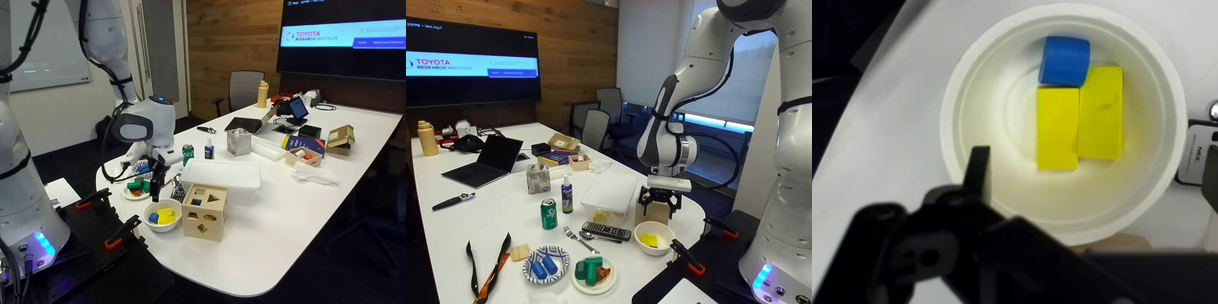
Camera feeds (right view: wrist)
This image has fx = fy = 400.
What's the distance from my viewpoint to the white bowl @ (992, 104)?
=> 29.1 cm or so.
will need to grip the blue cylinder @ (1065, 60), how wide is it
=> 3.1 cm
distance from the white bowl @ (992, 104) to the blue cylinder @ (1065, 60)?
=> I get 6.4 cm.
